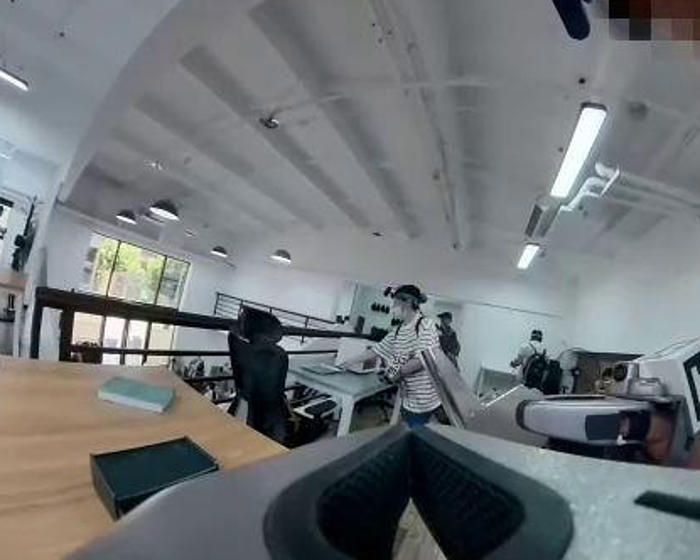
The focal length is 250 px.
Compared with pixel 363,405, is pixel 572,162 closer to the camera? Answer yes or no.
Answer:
yes
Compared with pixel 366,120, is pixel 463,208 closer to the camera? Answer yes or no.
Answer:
no
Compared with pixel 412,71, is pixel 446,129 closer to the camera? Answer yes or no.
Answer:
no
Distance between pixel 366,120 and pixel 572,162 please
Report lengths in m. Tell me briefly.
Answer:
roughly 2.46 m
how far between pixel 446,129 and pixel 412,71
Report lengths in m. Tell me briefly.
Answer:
Best guess: 0.97 m.
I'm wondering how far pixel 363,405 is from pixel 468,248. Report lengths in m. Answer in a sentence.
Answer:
That's roughly 4.15 m.
